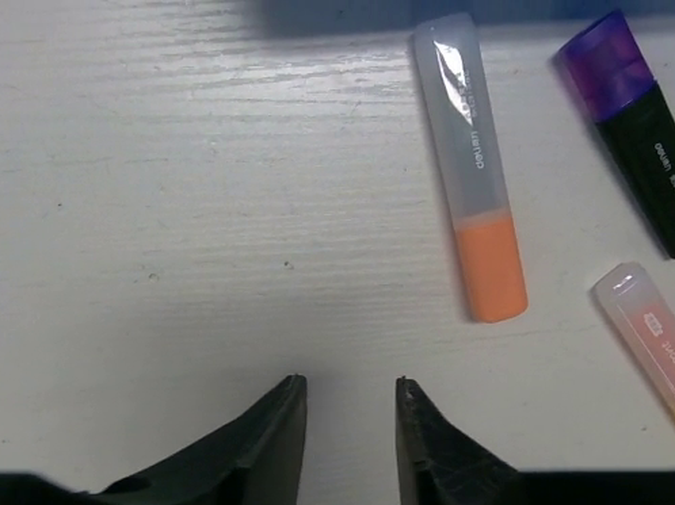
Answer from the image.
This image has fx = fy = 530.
how far r the fingers from the orange highlighter seen at 446,41
Roughly is fine. Write numbers in words.
five inches
